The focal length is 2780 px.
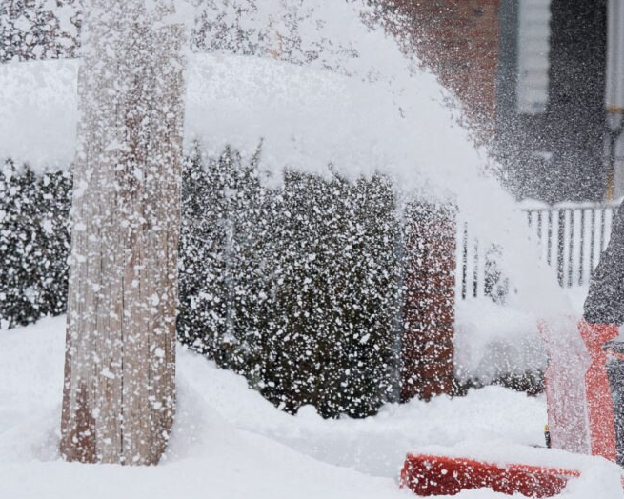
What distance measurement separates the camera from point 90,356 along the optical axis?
26.1ft

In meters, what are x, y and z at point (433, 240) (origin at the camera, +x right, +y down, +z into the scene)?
(0.63, -0.05, 14.30)

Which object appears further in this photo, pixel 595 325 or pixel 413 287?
pixel 413 287

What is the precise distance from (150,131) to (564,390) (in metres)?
1.41

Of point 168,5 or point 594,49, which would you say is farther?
point 594,49

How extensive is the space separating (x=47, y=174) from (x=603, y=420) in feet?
17.0

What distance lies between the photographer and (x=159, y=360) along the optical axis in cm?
816

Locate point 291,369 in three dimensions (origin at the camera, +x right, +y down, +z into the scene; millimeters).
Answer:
(-102, 590, 13642)

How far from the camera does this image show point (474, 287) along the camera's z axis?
50.2 ft

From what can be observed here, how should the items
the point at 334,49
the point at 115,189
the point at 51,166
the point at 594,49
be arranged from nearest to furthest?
the point at 115,189, the point at 51,166, the point at 334,49, the point at 594,49

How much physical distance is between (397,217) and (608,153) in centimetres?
1130

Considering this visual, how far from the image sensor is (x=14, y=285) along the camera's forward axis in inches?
509

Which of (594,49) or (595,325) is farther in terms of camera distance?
(594,49)

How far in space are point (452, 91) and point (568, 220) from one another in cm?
395

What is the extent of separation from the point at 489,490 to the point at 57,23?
8908 mm

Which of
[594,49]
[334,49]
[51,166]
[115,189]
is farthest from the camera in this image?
[594,49]

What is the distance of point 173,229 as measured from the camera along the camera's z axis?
26.7 ft

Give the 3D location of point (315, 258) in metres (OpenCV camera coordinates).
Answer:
(0.02, 0.04, 13.19)

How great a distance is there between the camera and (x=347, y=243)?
43.7 feet

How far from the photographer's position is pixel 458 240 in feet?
49.0

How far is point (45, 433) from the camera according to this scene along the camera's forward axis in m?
8.27

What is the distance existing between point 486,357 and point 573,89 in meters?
12.1

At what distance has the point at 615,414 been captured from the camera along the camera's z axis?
9.21 meters
